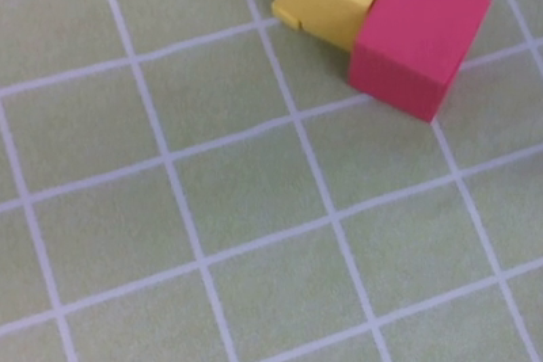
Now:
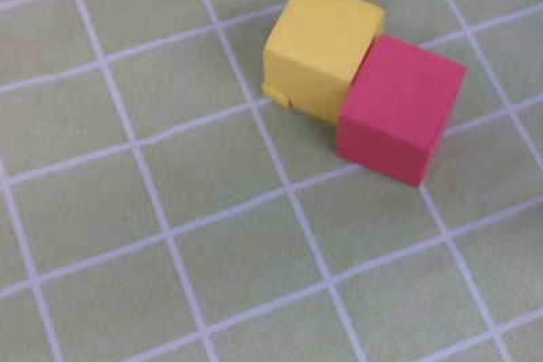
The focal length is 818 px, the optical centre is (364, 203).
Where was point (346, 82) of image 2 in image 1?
[363, 7]
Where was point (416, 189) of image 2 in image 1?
[428, 124]
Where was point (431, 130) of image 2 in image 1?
[450, 65]
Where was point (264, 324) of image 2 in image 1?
[264, 257]
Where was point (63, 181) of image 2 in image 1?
[56, 95]
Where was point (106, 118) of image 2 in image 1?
[103, 30]
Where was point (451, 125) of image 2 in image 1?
[468, 58]
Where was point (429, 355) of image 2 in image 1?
[432, 298]
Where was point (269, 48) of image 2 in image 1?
out of view
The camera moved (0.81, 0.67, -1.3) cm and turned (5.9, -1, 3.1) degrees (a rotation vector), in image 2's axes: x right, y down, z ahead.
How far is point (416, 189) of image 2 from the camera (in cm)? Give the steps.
Match in image 1: (428, 124)
Lens distortion: small
With the camera's turn undone = (428, 124) rotated by (-5.9, 1, -3.1) degrees = (440, 205)
Shift in x = 440 - 416 = 24 px
Pixels from centre = 440 - 364 = 76 px
Depth = (focal length * move right - pixels from centre * move ahead) / shift = (818 * 0.81 - 76 * (-1.3)) / 24 = (662.58 - (-98.8)) / 24 = 761.38 / 24 = 31.7 cm
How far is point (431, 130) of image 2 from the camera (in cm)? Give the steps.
Match in image 1: (450, 65)
Lens distortion: small
With the camera's turn undone = (450, 65) rotated by (-5.9, 1, -3.1) degrees = (458, 145)
Shift in x = 458 - 431 = 27 px
Pixels from centre = 458 - 364 = 94 px
Depth = (focal length * move right - pixels from centre * move ahead) / shift = (818 * 0.81 - 94 * (-1.3)) / 27 = (662.58 - (-122.2)) / 27 = 784.78 / 27 = 29.1 cm
